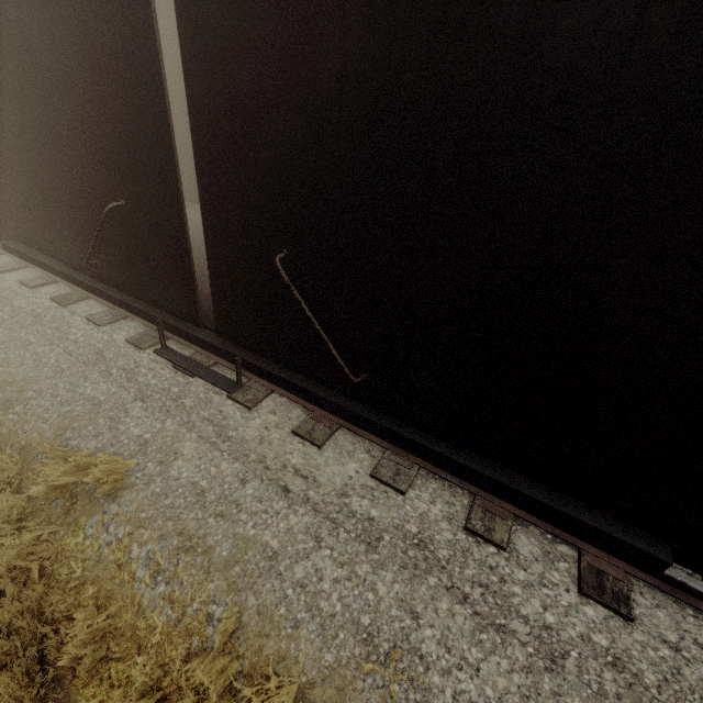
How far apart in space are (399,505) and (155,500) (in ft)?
7.84

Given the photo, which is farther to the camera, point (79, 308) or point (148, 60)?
point (79, 308)

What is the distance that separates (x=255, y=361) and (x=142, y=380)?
2516 mm

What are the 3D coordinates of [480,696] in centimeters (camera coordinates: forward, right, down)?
(247, 91, 243)

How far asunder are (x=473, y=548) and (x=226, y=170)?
3.71m

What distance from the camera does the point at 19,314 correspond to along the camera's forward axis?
226 inches

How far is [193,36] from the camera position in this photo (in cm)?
213

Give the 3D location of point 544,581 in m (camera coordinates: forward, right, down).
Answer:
(3.02, 1.66, 1.98)

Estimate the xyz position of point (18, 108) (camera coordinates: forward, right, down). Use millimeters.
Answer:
(3367, -3194, -2331)

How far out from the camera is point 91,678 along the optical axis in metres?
2.74

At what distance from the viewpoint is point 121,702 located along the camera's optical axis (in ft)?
8.66

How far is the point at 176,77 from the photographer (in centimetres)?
631

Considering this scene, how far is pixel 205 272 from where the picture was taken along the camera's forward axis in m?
4.58

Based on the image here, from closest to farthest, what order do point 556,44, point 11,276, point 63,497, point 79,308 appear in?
point 556,44 → point 63,497 → point 79,308 → point 11,276

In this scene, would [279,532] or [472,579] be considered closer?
[472,579]

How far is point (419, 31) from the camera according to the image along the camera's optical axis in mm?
1571

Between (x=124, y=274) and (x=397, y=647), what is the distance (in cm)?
425

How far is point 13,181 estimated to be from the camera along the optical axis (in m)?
4.11

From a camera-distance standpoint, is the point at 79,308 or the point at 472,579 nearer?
the point at 472,579

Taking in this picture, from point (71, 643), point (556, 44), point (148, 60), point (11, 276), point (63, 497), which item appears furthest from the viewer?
point (11, 276)

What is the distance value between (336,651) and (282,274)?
2.81m

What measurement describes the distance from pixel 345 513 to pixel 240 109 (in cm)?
340

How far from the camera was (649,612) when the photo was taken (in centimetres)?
290
